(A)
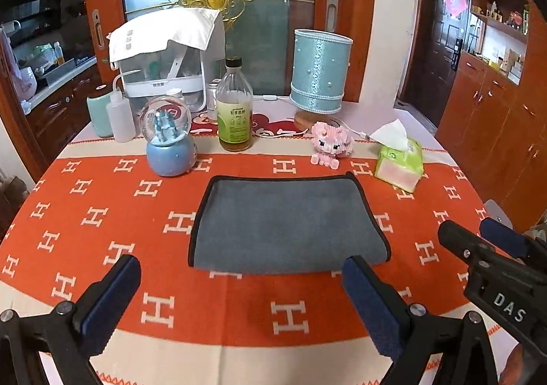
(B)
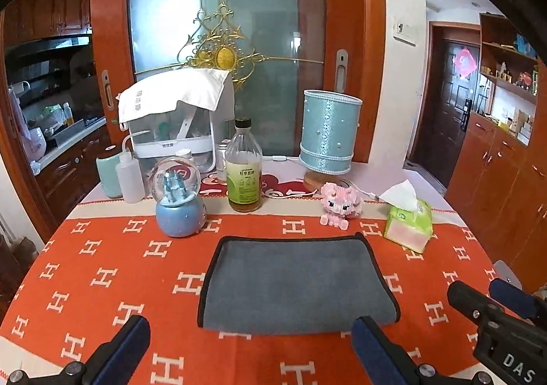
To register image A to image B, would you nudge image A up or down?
down
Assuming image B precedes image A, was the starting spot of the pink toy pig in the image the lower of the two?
yes
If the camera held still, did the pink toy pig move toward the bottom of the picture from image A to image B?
yes
